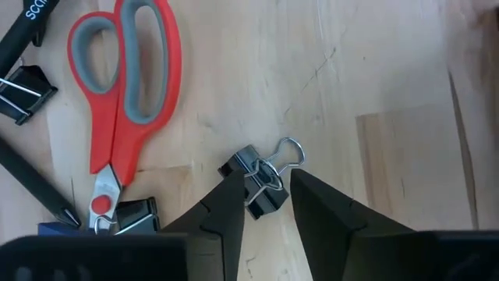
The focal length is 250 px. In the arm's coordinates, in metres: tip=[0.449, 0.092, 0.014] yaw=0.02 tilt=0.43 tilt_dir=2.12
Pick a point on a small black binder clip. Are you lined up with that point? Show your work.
Small black binder clip: at (261, 181)
Where the gripper would land: (277, 176)
Error right in the picture: about -0.007 m
Error up in the picture: about -0.002 m
Picture right, in the arm's axes = (cos(yaw), sin(yaw)) = (cos(0.02), sin(0.02)) = (1.000, 0.020)
Picture up, in the arm's axes = (-sin(yaw), cos(yaw)) = (-0.020, 1.000)
Move = error right * picture right + error up * picture up = -0.007 * (1.000, 0.020) + (-0.002) * (-0.020, 1.000) = (-0.007, -0.002) m
Goal = tip + move = (0.449, 0.092) + (-0.007, -0.002) = (0.442, 0.090) m
Length of the move = sqrt((-0.007)^2 + (-0.002)^2) = 0.007 m
Lined up (within 0.02 m)? 0.007 < 0.02, so yes
